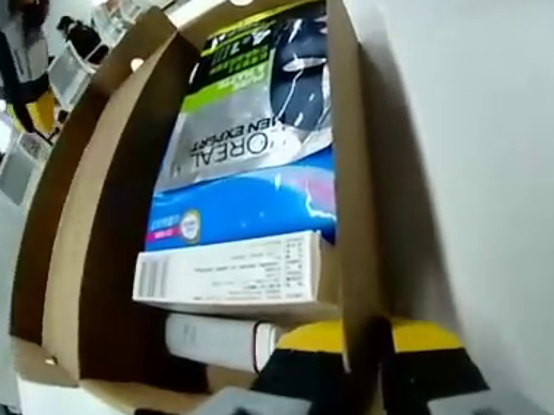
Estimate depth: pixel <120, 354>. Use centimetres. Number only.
15.7
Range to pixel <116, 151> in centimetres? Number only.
18.9
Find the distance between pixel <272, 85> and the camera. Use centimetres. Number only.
17.4
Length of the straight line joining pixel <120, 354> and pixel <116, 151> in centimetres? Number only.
12.7
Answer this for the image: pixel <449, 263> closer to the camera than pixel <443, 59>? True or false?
True
